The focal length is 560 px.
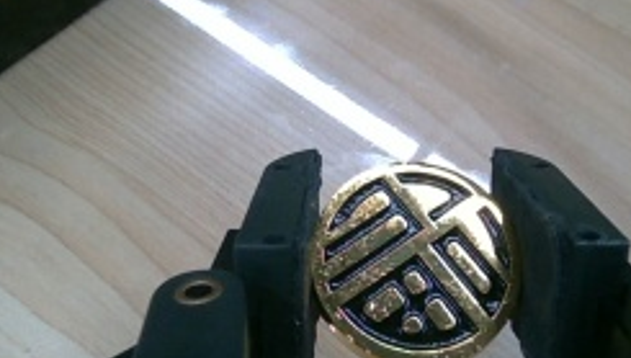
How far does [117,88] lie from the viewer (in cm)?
19.8

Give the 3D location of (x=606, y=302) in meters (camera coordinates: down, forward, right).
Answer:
(0.016, 0.070, 0.037)

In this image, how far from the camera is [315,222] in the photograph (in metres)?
0.09

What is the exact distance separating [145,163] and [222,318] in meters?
0.13

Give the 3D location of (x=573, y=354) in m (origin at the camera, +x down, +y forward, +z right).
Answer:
(0.023, 0.072, 0.034)

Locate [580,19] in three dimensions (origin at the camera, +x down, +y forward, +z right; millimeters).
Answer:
(-63, 211, 105)

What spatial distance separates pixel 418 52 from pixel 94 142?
11.7 cm

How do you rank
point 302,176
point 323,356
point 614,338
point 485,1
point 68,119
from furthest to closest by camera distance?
point 485,1, point 68,119, point 323,356, point 302,176, point 614,338

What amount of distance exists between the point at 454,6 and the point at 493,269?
0.16 meters

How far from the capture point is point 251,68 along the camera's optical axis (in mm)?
201

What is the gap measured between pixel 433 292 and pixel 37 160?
0.494 ft

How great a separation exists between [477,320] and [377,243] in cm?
1.8

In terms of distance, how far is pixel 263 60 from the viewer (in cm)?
20.3

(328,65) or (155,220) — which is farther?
(328,65)

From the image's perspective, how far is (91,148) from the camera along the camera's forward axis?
18.9cm

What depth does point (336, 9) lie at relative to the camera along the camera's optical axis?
21.3 cm

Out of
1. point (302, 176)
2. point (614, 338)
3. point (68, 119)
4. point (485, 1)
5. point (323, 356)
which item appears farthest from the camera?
point (485, 1)

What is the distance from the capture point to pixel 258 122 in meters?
0.19

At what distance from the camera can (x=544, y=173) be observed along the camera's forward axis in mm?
88

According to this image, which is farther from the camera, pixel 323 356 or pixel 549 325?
pixel 323 356

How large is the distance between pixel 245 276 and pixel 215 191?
11.2cm

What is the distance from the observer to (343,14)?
212mm

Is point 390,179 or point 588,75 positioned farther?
point 588,75
